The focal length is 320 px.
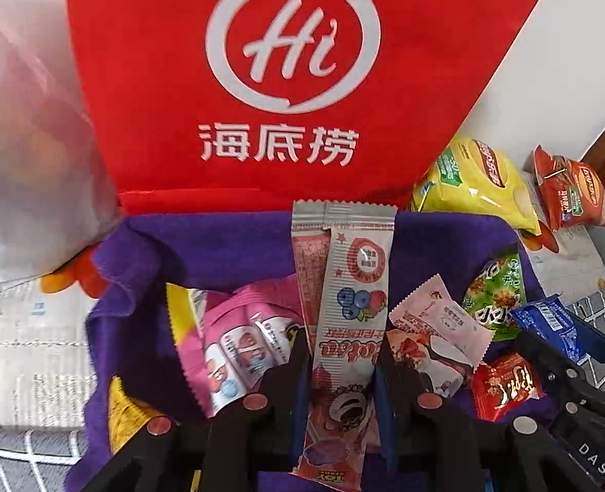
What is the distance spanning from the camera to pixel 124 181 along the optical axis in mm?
185

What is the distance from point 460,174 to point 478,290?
11.3 cm

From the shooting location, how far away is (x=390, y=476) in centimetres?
15.5

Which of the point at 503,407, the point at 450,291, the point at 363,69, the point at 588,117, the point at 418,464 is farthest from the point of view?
the point at 588,117

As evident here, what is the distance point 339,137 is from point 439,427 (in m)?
0.163

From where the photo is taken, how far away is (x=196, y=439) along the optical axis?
0.066m

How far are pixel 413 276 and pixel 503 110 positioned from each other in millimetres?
264

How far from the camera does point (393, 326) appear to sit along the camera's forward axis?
0.216 metres

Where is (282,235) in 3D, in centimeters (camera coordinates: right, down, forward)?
(-1.4, -0.7, 22.9)

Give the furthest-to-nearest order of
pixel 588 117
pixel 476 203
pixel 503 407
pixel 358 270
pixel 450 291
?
pixel 588 117, pixel 476 203, pixel 450 291, pixel 503 407, pixel 358 270

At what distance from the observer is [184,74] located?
0.439 ft

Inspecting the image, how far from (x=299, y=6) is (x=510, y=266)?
21.7 centimetres

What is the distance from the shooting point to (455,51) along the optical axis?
5.11 inches

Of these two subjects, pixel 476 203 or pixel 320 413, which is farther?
pixel 476 203

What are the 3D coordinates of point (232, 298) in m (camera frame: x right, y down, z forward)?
(-0.035, 0.025, 0.151)

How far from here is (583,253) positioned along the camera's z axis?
1.064ft

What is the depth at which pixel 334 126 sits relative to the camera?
6.86 inches

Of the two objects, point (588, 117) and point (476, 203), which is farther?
point (588, 117)

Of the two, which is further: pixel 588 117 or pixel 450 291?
pixel 588 117

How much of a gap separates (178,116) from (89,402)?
6.78 inches

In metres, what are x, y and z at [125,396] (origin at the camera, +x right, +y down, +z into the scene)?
(-0.087, 0.069, 0.122)

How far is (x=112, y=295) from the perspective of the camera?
0.164 meters

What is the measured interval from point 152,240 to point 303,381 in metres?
0.161
